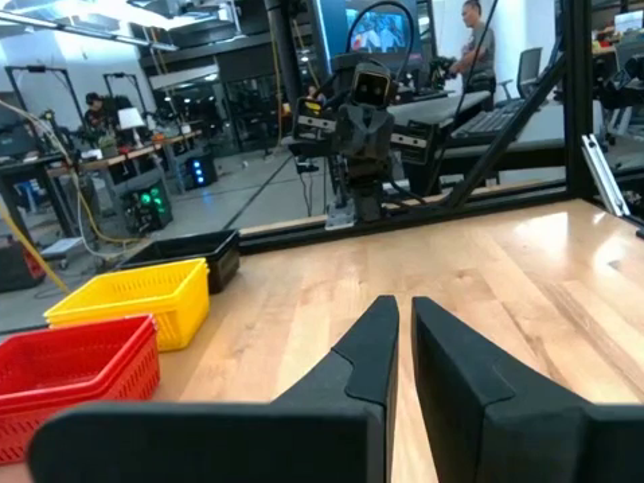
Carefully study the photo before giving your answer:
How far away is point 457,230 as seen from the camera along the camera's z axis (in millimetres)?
685

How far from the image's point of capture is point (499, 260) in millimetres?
550

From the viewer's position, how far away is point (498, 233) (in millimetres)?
642

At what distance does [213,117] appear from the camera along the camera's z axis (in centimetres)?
460.1

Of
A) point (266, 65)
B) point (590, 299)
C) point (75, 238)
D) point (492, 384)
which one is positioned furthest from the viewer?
point (266, 65)

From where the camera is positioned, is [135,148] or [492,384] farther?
[135,148]

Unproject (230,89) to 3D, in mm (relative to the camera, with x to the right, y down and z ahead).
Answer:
(-911, -1535, 4498)

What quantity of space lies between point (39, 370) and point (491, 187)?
0.767m

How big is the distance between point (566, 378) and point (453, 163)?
29.51 inches

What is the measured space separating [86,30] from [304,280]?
4.584 m

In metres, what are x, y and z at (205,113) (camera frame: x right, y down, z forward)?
(-1.186, -1.311, 4.588)

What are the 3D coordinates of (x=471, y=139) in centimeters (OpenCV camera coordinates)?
(34.8, -23.8, 98.7)

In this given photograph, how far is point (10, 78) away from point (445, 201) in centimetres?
450.9

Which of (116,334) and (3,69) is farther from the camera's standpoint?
(3,69)

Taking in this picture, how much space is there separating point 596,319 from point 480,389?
405 mm

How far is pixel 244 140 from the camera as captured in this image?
4.656 m

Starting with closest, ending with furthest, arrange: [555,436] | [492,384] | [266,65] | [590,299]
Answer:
[555,436] < [492,384] < [590,299] < [266,65]

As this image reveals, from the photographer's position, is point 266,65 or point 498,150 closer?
point 498,150

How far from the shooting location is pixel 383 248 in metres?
0.682

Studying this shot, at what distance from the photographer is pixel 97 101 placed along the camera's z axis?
4.074 metres

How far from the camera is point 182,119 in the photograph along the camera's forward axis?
459.5 cm

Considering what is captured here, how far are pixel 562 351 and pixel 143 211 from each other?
4.338 m

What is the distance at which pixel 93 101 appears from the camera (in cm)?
406.5
